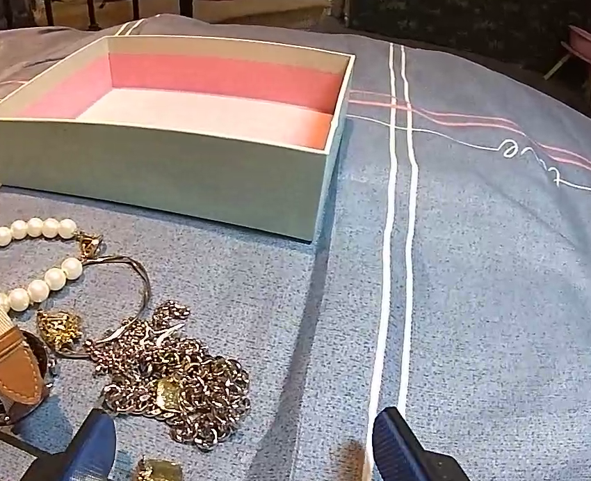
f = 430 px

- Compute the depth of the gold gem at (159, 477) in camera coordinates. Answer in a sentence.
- As far as I can tell, the gold gem at (159, 477) is 112 mm from the camera.
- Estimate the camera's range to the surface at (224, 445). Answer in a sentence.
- Seen from the camera, the surface at (224, 445) lies at a depth of 126 mm.
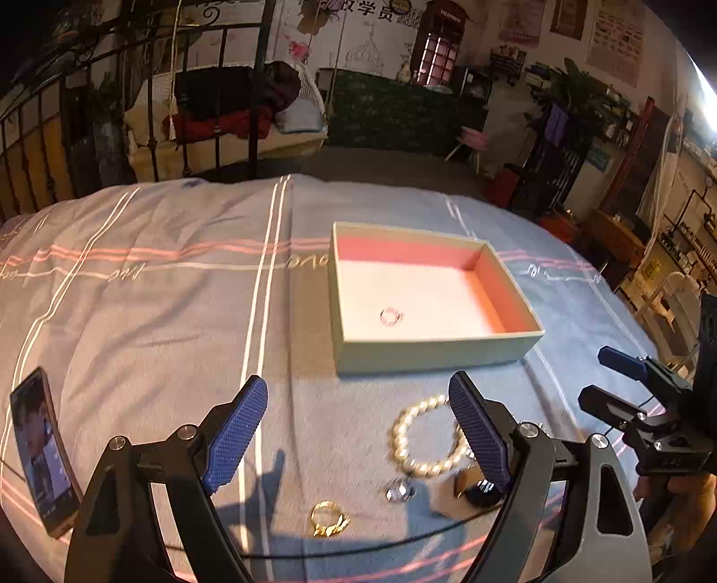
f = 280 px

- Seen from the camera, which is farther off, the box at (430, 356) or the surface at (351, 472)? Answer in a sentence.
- Comparing how far the box at (430, 356) and the surface at (351, 472) are from the camera, the farther is the box at (430, 356).
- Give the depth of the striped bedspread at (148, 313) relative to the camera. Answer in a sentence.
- The estimated depth of the striped bedspread at (148, 313) from the camera is 222 mm.
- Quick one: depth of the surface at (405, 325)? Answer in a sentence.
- The camera sees the surface at (405, 325) at a depth of 268 mm.
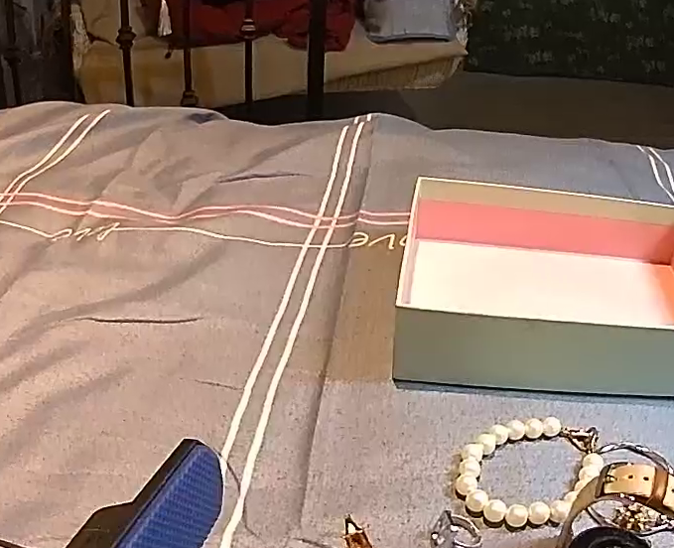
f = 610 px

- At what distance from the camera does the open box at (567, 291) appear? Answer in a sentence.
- The open box at (567, 291) has a depth from the camera of 385 mm.
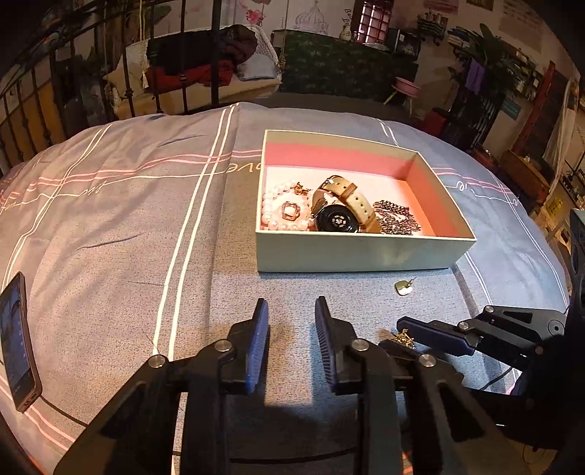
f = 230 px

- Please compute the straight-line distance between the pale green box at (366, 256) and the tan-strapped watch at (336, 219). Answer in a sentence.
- The actual distance between the pale green box at (366, 256) and the tan-strapped watch at (336, 219) is close to 36 mm.
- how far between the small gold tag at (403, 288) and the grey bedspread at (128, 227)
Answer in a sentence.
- The small gold tag at (403, 288) and the grey bedspread at (128, 227) sit about 275 mm from each other.
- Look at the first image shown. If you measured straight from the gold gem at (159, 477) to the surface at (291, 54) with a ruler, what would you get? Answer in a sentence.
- From the gold gem at (159, 477) to the surface at (291, 54) it is 276 mm.
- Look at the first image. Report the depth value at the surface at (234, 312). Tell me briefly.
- The depth of the surface at (234, 312) is 170 mm.
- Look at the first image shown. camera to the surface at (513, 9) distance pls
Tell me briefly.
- The surface at (513, 9) is at a depth of 2161 mm.
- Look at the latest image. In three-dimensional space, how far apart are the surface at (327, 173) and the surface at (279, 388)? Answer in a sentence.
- Measured in 3D, the distance from the surface at (327, 173) to the surface at (279, 388) is 234 mm.
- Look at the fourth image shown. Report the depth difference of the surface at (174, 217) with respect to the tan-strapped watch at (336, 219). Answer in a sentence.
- From the camera, the surface at (174, 217) is more distant than the tan-strapped watch at (336, 219) by 41 mm.
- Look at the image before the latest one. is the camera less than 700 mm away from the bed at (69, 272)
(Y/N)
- Y
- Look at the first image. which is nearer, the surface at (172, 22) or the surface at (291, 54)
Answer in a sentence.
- When the surface at (172, 22) and the surface at (291, 54) are compared by distance to the camera, the closer is the surface at (291, 54).
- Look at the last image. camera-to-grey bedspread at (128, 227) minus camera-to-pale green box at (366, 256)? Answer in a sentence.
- From the viewpoint, the grey bedspread at (128, 227) is farther than the pale green box at (366, 256) by approximately 27 mm.
